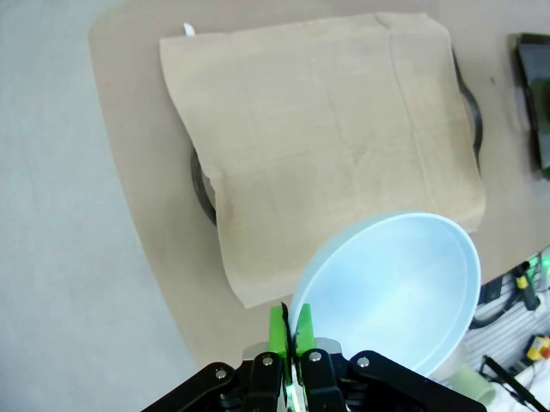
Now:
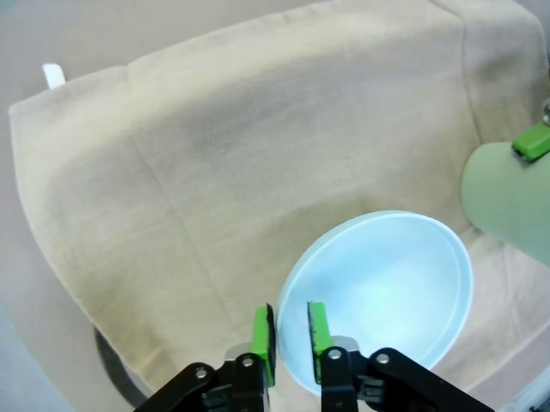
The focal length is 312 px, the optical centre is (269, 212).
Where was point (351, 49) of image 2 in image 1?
[326, 41]
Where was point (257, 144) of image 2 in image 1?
[281, 74]
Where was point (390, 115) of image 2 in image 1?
[342, 71]
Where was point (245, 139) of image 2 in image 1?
[276, 71]
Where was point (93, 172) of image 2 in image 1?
[207, 74]
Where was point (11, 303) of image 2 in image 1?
[132, 137]
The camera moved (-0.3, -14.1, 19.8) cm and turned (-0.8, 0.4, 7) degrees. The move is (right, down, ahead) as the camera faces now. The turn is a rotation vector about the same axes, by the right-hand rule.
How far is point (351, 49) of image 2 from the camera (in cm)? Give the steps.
Match in image 1: (326, 41)
Lens distortion: too large to triangulate
Depth ≈ 15.8 cm
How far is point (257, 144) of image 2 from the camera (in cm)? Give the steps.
Match in image 1: (281, 74)
Lens distortion: too large to triangulate
Depth ≈ 15.9 cm
